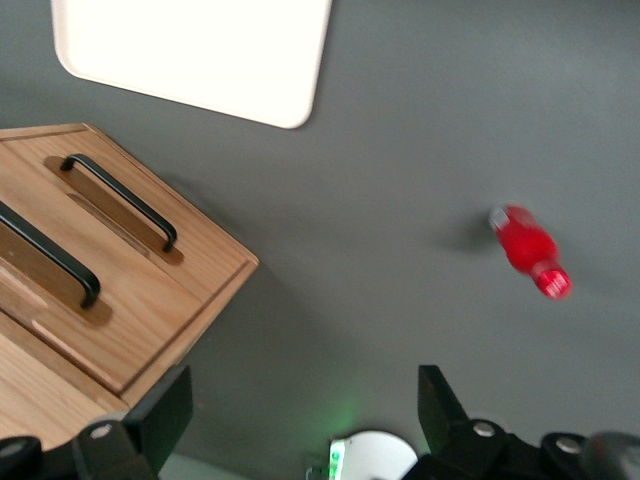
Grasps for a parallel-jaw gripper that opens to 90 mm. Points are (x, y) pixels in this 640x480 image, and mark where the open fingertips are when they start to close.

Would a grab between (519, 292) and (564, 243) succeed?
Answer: Yes

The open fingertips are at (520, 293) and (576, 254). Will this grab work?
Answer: Yes

